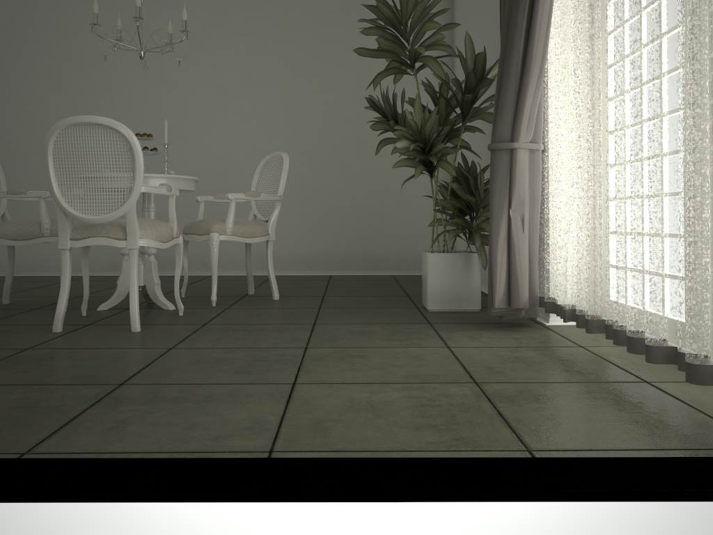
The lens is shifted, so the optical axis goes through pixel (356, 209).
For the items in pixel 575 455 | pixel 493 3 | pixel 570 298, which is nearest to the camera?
pixel 575 455

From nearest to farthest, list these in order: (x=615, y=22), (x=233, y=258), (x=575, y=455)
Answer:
1. (x=575, y=455)
2. (x=615, y=22)
3. (x=233, y=258)

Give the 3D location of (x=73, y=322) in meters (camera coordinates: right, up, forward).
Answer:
(-1.55, -0.62, 3.36)

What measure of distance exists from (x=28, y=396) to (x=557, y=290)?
7.32ft

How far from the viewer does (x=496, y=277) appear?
10.0 ft

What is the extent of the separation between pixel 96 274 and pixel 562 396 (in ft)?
17.7

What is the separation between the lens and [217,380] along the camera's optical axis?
2.12 m

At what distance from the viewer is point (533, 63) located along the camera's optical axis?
284 centimetres

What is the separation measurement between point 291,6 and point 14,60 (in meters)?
2.86

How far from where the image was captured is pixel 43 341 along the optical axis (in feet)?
9.23

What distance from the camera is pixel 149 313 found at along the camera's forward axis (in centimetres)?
368

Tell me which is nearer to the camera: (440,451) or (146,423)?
(440,451)

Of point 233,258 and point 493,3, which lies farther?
point 233,258

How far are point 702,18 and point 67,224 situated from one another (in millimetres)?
2832

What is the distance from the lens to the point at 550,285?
3.01m

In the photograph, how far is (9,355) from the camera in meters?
2.52

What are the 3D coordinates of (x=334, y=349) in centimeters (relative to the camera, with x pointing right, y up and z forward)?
(-9, -60, 264)

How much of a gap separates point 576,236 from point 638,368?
2.12 feet

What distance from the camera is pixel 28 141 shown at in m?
6.24

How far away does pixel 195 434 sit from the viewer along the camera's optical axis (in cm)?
159

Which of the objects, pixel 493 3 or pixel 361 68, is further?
pixel 361 68

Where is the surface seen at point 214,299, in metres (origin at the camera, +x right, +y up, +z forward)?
(-0.91, -0.58, 3.95)

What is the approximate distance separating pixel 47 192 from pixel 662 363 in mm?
3394
